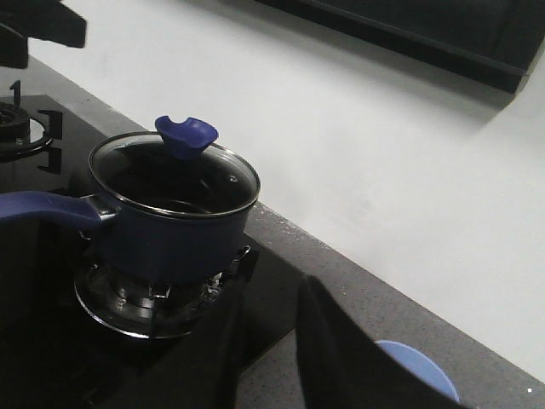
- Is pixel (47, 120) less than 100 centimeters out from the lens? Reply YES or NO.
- YES
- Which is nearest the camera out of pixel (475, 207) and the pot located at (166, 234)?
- the pot located at (166, 234)
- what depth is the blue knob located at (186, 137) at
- 39.6 centimeters
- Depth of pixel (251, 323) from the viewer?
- 47.0 centimeters
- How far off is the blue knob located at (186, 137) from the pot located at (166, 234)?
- 9.5 centimeters
